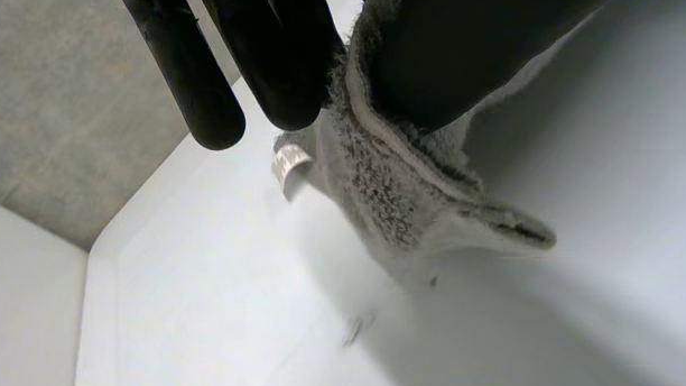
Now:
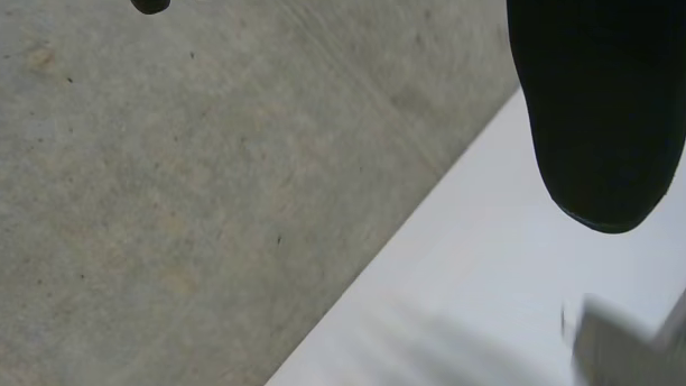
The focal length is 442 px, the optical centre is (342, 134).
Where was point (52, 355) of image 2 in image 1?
[35, 116]
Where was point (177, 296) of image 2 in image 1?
[116, 81]
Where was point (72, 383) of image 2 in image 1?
[53, 133]
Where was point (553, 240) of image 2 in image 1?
[347, 35]
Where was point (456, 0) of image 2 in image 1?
out of view
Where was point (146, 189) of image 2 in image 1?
[81, 4]
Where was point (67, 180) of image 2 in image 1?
out of view
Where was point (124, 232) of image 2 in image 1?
[70, 36]
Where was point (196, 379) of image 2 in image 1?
[137, 134]
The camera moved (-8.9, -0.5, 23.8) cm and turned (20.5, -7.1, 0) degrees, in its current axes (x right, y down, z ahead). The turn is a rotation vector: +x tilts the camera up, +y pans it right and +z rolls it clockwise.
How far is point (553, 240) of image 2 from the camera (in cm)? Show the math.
Match in image 1: (347, 35)
Lens distortion: small
With the camera's turn undone = (347, 35) rotated by (-20.5, 7.1, 0) degrees = (402, 195)
Parallax in x = 402 - 553 = -151 px
Pixels from centre = 402 - 342 = 60 px
Depth = (focal length * move right - pixels from centre * move ahead) / parallax = (442 * (-8.9) - 60 * 23.8) / (-151) = (-3933.8 - 1428) / (-151) = -5361.8 / (-151) = 35.5 cm
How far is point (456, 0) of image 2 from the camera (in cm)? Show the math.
Match in image 1: out of view, so can't triangulate
Depth ≈ 61.7 cm
